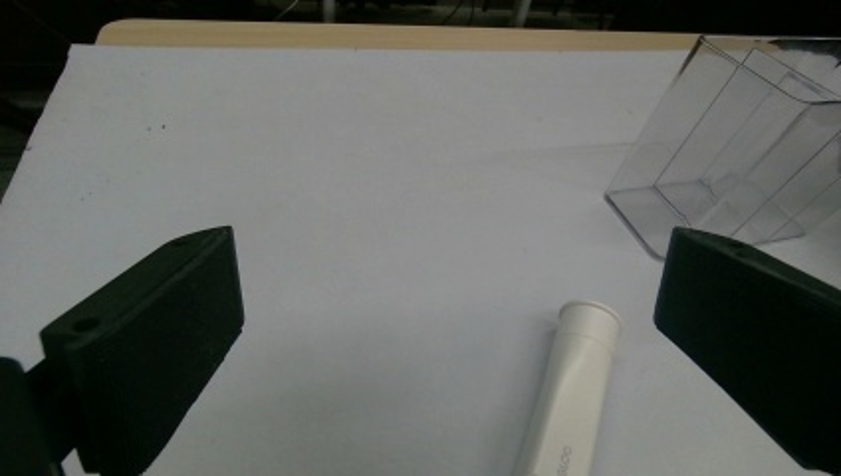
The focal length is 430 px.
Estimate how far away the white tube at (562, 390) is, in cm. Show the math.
True size: about 2.2 cm
Endpoints: (541, 386), (601, 399)
Apparent size = sqrt((601 - 541)^2 + (399 - 386)^2) = 61 px
Distance from the camera = focal length * true size / apparent size = 430 * 2.2 / 61 = 15.5 cm
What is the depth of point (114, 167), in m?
0.231
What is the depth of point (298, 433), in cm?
15.5
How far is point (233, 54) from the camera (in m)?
0.328
